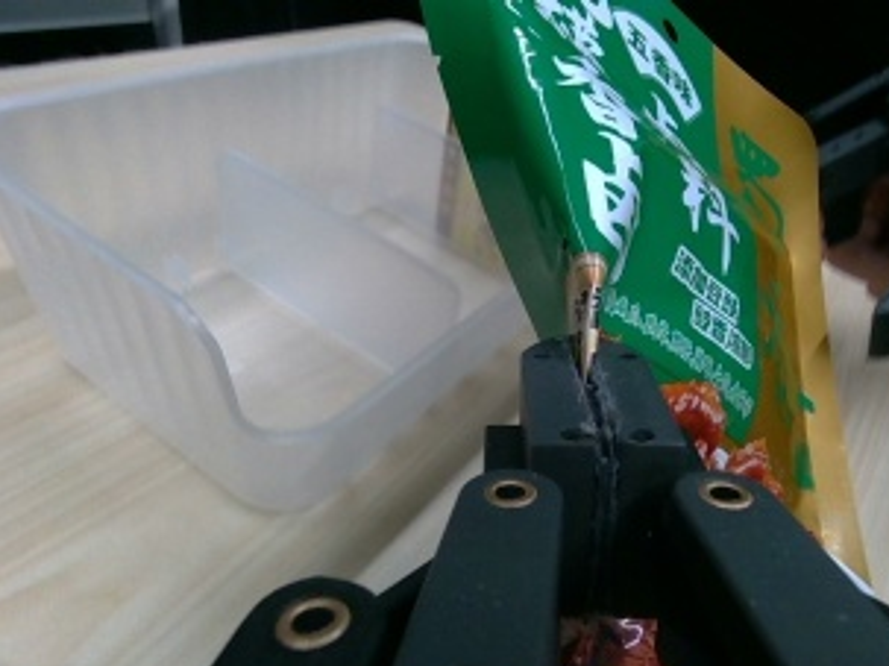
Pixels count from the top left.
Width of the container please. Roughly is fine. 19 cm
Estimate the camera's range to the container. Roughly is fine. 29 cm
